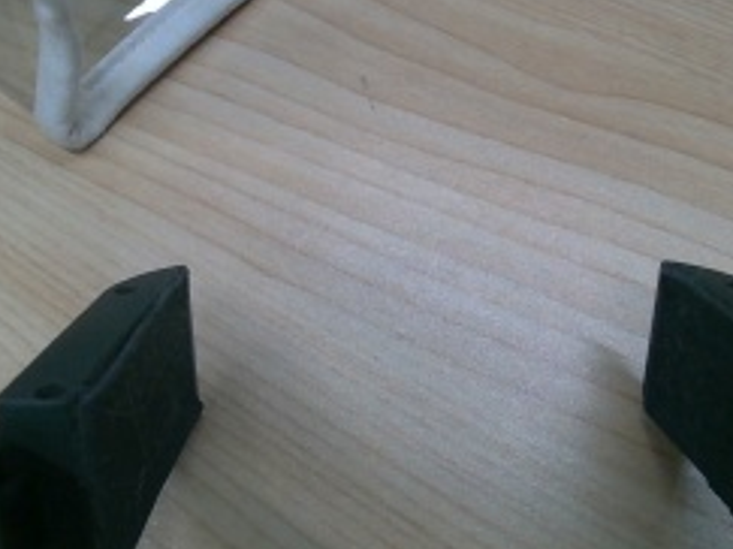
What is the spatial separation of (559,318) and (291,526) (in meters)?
0.06

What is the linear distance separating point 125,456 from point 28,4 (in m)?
0.12

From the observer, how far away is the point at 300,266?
117 millimetres

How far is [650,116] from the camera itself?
13.3 centimetres

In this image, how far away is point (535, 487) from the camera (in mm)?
99

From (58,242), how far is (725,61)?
0.464 feet

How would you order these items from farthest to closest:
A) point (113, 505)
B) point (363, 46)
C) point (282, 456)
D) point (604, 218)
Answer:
point (363, 46)
point (604, 218)
point (282, 456)
point (113, 505)

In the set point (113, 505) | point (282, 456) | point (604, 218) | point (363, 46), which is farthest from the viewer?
point (363, 46)

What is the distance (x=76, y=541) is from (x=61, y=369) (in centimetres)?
1.6

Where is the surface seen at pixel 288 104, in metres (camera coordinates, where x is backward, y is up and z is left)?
(-0.135, 0.035, 0.016)

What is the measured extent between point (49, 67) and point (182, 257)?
4.3cm

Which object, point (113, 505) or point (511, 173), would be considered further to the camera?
point (511, 173)

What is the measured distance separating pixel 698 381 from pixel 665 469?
28 mm

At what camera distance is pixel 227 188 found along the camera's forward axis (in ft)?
0.41

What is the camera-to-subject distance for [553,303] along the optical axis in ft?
0.37

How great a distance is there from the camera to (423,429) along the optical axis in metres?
0.10

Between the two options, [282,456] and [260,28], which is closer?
[282,456]

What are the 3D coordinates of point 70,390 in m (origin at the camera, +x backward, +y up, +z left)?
(-0.061, -0.011, 0.027)

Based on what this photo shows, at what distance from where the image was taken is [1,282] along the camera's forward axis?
115mm

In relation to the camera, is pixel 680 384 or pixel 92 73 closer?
pixel 680 384

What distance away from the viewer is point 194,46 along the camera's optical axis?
14.2cm

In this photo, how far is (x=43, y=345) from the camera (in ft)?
0.36

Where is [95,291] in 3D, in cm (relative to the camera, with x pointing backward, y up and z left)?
(-11.4, -0.3, 4.7)
